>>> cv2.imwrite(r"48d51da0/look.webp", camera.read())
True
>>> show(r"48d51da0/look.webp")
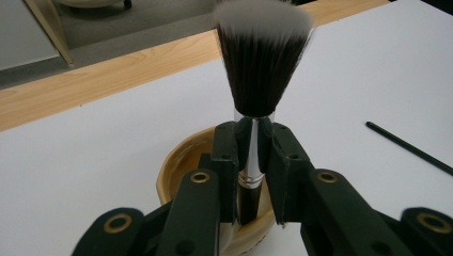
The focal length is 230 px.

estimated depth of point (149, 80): 31.2 cm.
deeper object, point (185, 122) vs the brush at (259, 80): Point (185, 122).
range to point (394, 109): 26.9 cm.
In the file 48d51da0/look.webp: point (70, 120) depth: 24.5 cm.
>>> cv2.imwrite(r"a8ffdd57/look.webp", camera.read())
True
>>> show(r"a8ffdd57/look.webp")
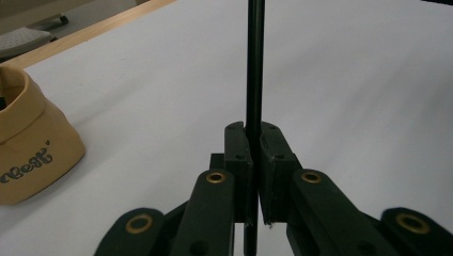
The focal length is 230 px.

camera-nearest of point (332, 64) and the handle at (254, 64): The handle at (254, 64).
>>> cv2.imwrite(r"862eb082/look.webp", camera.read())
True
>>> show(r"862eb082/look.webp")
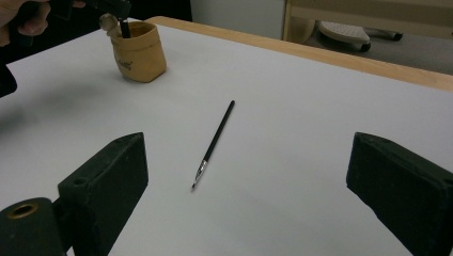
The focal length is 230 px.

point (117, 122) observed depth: 31.9 cm.
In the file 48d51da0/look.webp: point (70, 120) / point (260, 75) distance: 24.9 cm.
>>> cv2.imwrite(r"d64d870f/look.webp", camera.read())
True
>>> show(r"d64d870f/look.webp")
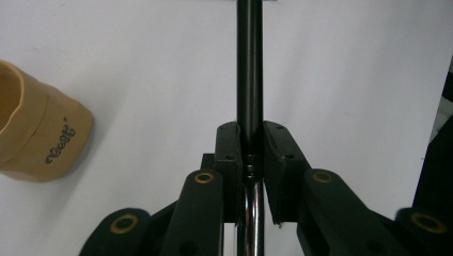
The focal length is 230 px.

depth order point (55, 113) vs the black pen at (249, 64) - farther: Point (55, 113).
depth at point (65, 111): 18.9 cm.
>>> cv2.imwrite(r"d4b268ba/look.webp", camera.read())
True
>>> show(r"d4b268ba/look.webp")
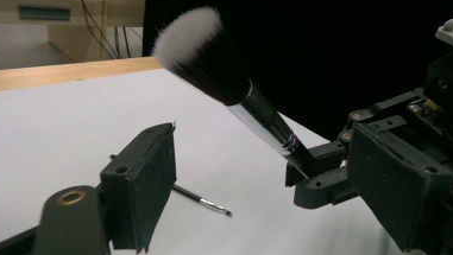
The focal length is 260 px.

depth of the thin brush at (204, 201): 28.0 cm.
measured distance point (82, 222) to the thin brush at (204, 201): 23.0 cm.
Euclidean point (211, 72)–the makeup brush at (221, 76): 0.4 cm.
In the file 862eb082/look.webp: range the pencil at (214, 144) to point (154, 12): 132.6 cm.
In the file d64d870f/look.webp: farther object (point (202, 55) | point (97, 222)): Point (202, 55).
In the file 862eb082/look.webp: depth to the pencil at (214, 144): 27.4 cm.
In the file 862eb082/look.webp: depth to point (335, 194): 22.1 cm.
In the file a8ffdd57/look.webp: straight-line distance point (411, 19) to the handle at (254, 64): 36.6 cm.
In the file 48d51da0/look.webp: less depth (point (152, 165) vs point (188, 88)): Point (152, 165).
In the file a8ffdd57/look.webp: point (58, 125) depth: 18.5 cm.
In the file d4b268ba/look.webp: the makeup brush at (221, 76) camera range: 8.0 cm.
